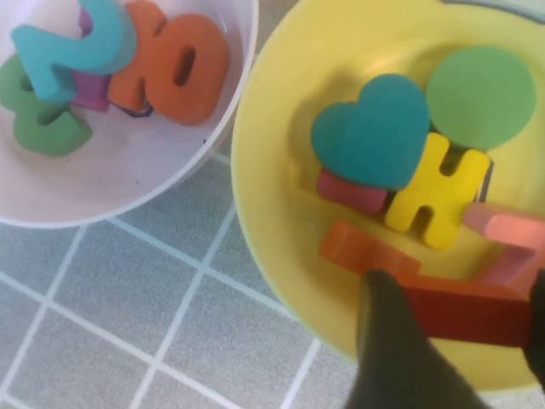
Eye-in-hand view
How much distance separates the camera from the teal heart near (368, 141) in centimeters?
15.9 centimeters
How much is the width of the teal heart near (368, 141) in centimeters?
3.2 centimeters
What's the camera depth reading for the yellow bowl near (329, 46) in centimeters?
16.3 centimeters
